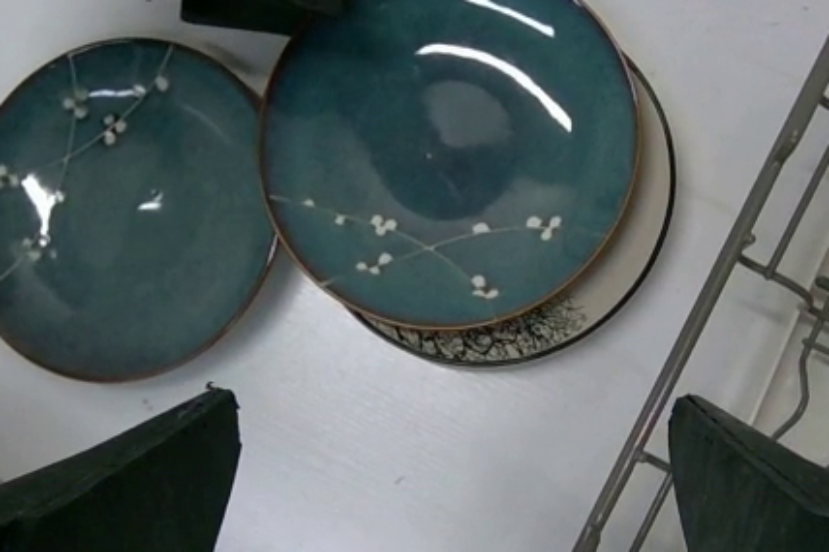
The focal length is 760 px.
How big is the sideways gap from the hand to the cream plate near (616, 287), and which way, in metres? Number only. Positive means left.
-0.08
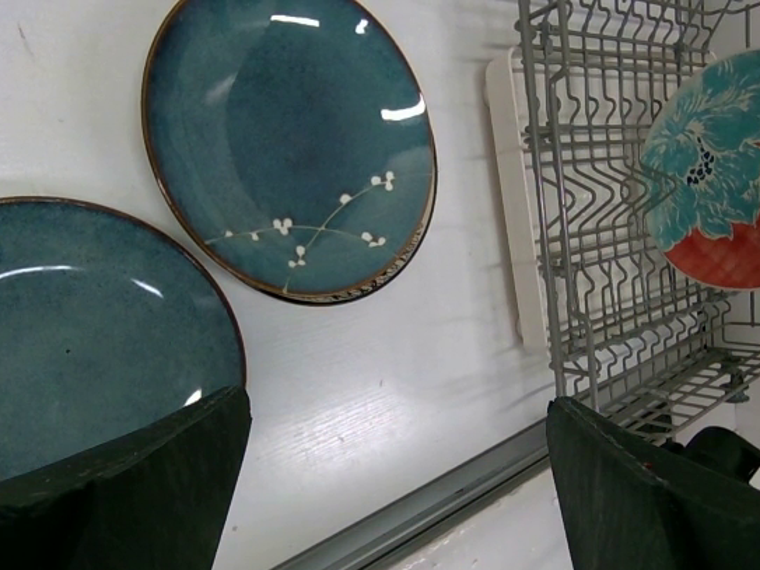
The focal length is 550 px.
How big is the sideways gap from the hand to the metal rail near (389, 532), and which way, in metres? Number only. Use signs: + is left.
+0.02
